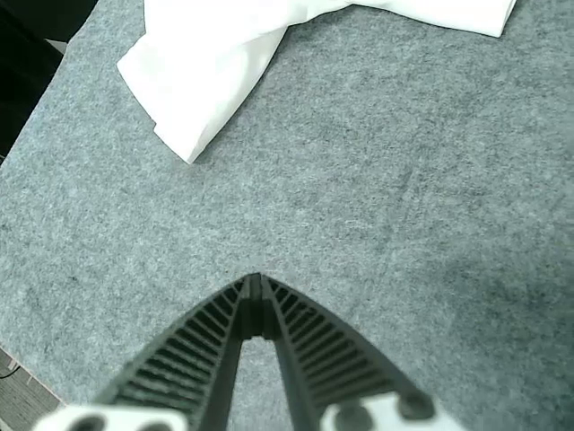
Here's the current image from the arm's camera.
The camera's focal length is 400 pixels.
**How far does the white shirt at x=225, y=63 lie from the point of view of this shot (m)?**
about 0.305 m

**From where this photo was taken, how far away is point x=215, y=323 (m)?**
about 0.106 m

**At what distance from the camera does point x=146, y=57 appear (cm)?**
about 33.0 cm

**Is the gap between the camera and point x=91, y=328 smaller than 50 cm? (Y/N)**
Y

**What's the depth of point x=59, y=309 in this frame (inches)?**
about 12.7 in

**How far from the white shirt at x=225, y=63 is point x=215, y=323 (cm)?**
about 24.6 cm

